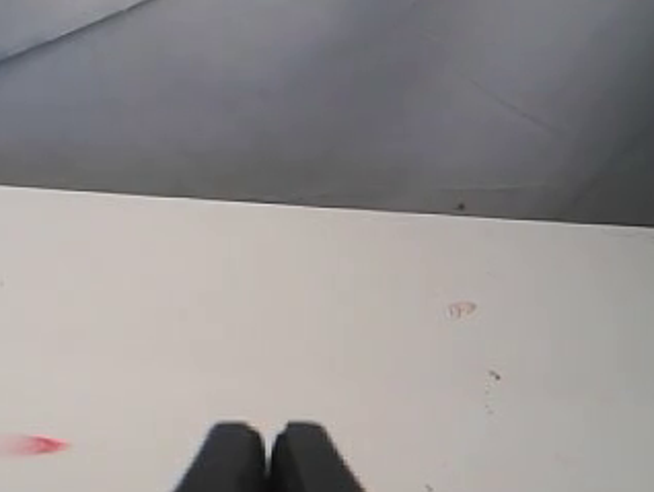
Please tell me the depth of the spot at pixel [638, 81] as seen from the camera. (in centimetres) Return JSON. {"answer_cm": 98}
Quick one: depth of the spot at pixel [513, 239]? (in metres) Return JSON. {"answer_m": 0.69}
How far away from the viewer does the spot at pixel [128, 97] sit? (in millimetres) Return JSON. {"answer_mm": 974}
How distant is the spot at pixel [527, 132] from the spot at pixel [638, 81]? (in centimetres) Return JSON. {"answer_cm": 11}
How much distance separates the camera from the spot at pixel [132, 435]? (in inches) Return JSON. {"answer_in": 18}
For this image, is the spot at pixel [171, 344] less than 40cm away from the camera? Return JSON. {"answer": false}
